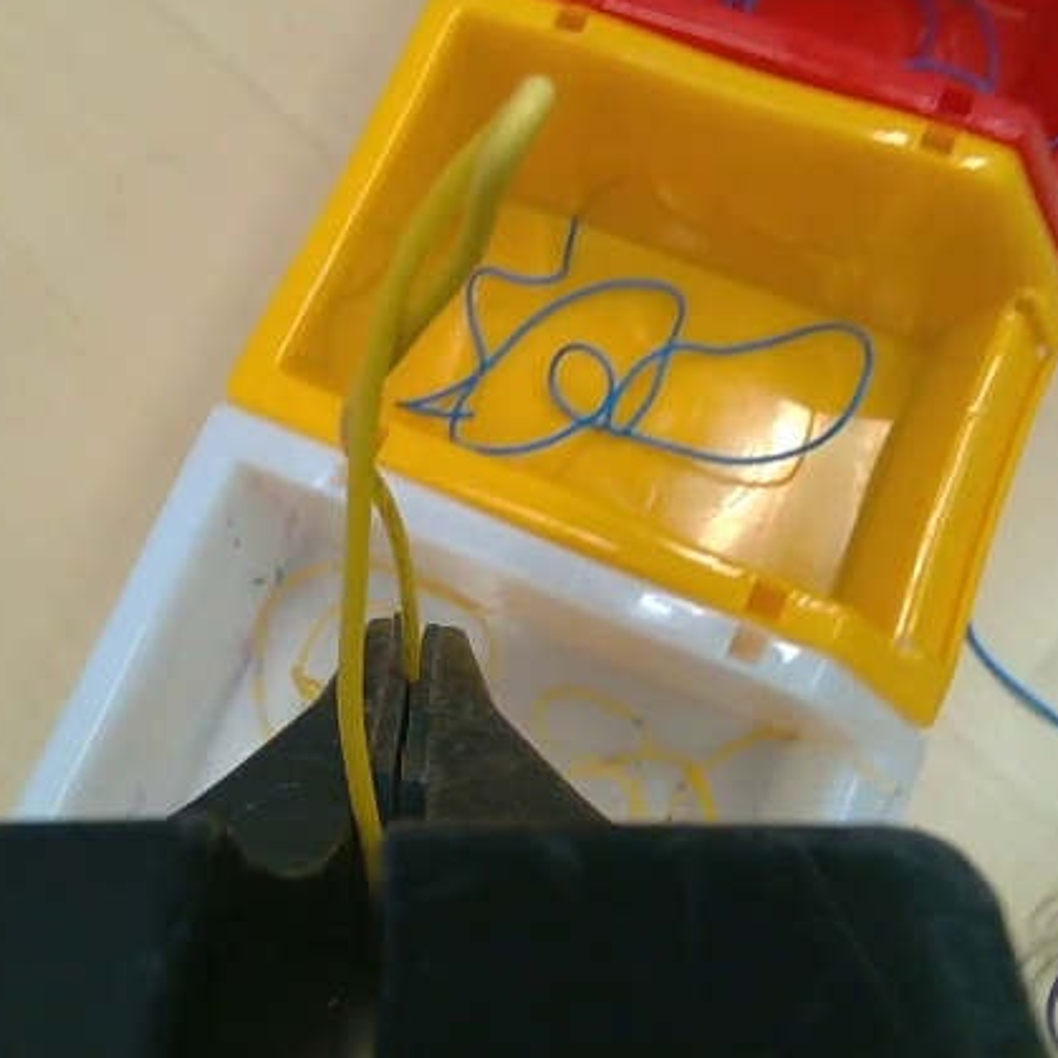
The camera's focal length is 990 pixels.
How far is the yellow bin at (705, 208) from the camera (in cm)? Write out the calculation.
Actual span ≈ 17.7 cm
Edge pixels: (357, 152), (1015, 460)
Span in pixels = √((1015 - 357)² + (460 - 152)²) = 727 px
Depth = focal length · actual span / span in pixels = 990 · 17.7 / 727 = 24.1 cm
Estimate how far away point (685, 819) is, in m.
0.261
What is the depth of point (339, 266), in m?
0.224
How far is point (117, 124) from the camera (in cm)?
32.0
